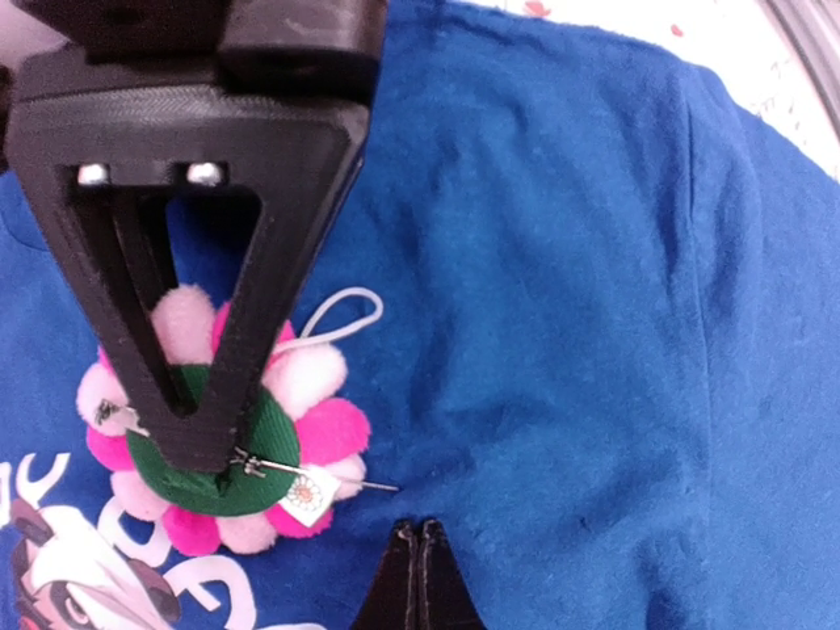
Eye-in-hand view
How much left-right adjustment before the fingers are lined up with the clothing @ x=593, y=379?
right: 4.5 cm
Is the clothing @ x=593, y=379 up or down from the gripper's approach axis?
up
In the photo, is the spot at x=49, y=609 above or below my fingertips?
below
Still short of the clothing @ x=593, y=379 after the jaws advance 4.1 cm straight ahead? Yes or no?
no
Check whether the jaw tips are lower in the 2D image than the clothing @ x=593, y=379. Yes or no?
yes
